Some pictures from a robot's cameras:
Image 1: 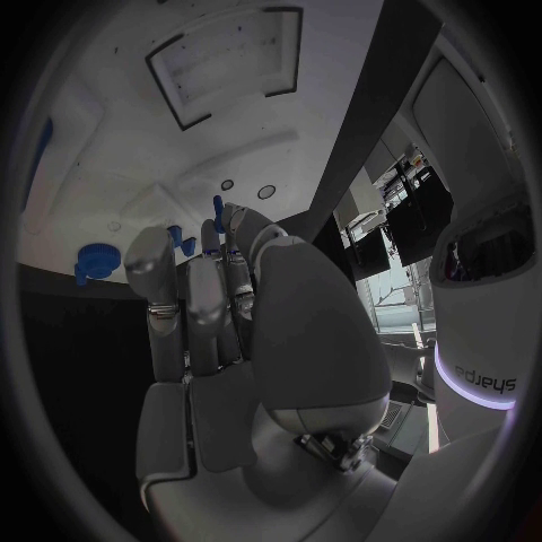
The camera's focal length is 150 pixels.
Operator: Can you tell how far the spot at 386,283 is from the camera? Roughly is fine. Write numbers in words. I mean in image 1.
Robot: ten feet
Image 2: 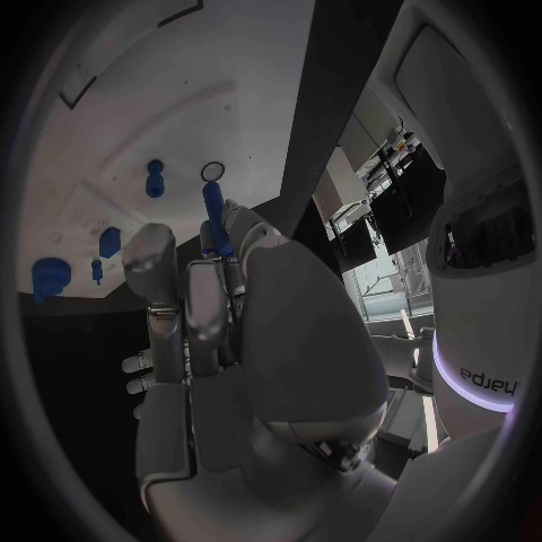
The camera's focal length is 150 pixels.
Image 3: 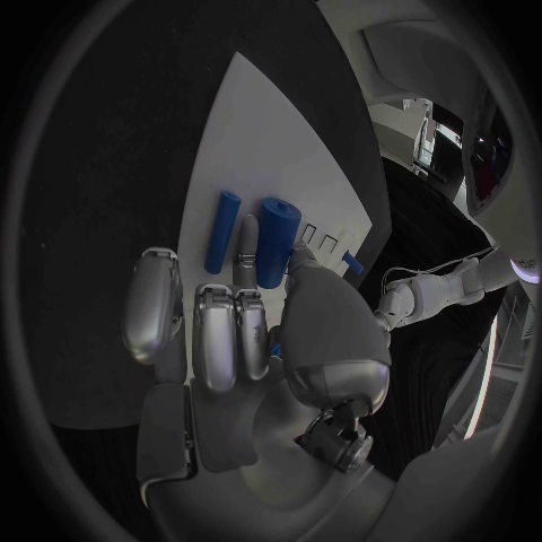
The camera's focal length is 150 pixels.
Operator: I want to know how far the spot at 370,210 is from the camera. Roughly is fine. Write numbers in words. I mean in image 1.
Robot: four feet
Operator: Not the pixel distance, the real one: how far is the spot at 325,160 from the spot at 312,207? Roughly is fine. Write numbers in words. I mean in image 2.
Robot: four feet
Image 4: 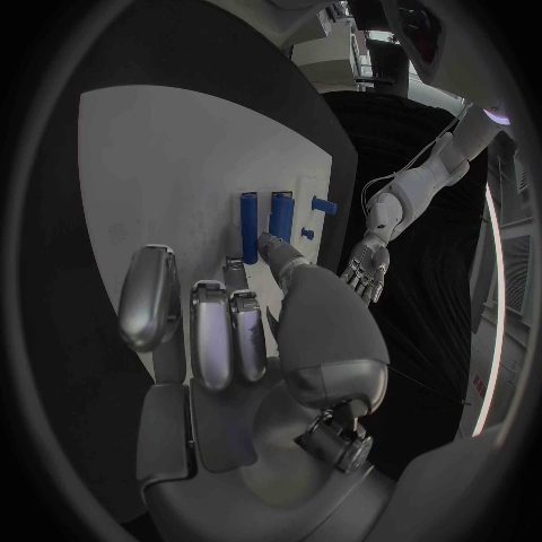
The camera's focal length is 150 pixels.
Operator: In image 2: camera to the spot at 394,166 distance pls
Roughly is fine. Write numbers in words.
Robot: two feet
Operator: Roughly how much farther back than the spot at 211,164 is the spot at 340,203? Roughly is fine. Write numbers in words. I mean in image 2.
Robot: four feet
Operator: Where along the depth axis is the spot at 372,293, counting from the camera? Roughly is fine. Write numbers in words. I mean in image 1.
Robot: eleven feet
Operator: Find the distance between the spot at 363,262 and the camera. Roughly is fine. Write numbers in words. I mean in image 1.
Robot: five feet
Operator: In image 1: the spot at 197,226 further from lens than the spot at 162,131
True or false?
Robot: true
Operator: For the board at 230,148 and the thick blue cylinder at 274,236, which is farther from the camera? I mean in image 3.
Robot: the thick blue cylinder
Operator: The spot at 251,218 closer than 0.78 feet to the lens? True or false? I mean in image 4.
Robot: true
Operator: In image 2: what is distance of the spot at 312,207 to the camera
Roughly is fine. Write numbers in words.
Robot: five feet
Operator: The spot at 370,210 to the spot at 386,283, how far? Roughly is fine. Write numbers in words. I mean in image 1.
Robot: nine feet
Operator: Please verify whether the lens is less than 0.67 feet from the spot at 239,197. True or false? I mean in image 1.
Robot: true
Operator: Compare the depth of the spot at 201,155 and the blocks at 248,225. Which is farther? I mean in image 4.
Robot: the blocks at 248,225
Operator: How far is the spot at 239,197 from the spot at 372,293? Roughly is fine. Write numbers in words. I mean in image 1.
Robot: fourteen feet
